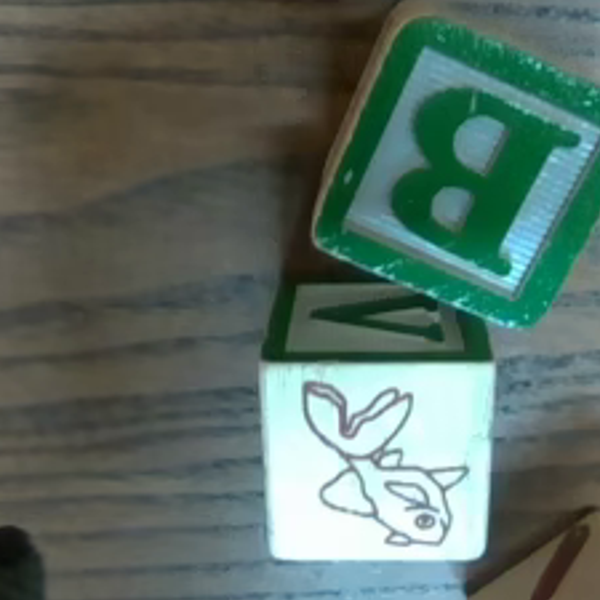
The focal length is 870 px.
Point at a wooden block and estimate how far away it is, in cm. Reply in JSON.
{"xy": [484, 148], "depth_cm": 9.6}
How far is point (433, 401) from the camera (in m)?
0.108
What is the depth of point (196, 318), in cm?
13.9
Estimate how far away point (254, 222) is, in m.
0.133
